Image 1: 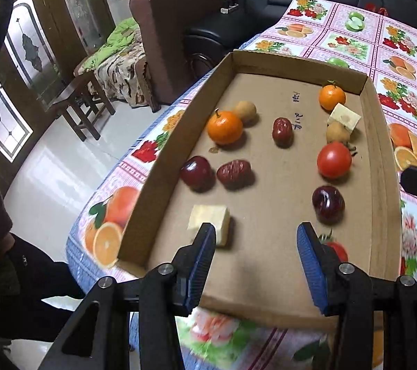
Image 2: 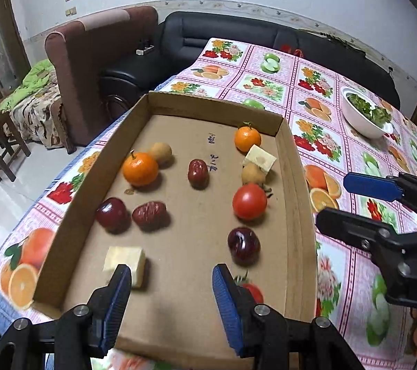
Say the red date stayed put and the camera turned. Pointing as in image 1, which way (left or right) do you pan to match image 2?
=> right
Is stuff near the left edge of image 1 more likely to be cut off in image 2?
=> yes
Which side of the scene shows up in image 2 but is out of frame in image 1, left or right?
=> right
